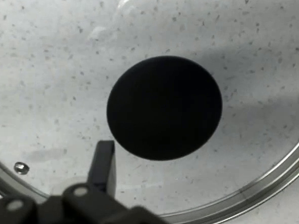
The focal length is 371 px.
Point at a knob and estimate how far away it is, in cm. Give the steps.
Pixel: (164, 108)
Endpoints: (106, 108), (222, 108)
Apparent size = 222 - 106 = 116 px
Physical size ≈ 5.7 cm
Depth = focal length × physical size / apparent size = 371 × 5.7 / 116 = 18.2 cm
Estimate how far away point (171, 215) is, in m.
0.304
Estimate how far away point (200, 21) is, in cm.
23.2
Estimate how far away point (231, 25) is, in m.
0.235
